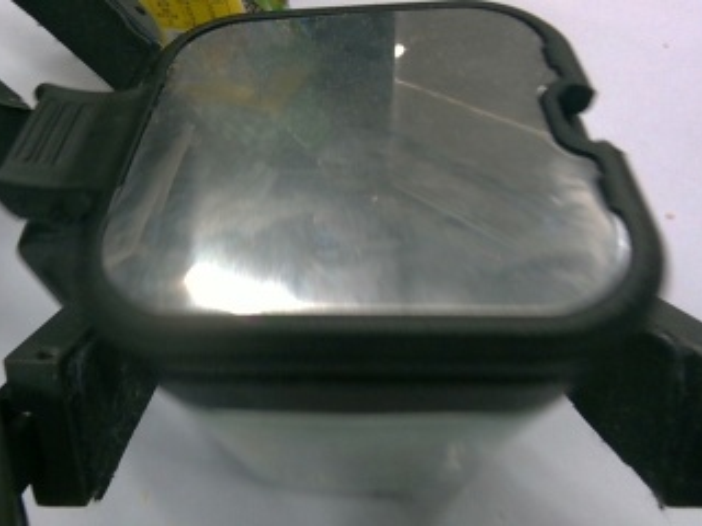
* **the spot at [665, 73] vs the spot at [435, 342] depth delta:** 0.16 m
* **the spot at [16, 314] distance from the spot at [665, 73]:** 0.28 m
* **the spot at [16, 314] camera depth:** 0.16 m
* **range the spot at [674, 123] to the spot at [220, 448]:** 0.21 m
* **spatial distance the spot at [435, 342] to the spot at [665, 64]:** 0.23 m
